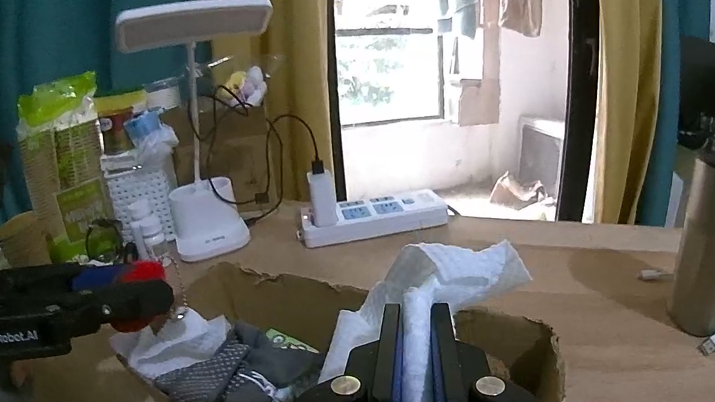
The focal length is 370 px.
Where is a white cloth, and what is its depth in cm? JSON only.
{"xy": [184, 342], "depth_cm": 19.3}
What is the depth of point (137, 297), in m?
0.140
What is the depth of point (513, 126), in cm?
251.4
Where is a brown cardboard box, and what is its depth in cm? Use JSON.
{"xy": [300, 307], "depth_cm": 25.8}
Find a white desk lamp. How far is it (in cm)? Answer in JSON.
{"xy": [211, 228], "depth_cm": 44.0}
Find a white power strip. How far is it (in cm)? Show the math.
Location: (404, 212)
Edge pixels: (300, 228), (447, 207)
Size in the image = √((447 - 300)² + (228 - 207)²) = 148 px
True size ≈ 18.8 cm
Distance = focal length · true size / size in the image = 370 · 18.8 / 148 = 47.0 cm
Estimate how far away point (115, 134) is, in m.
0.371
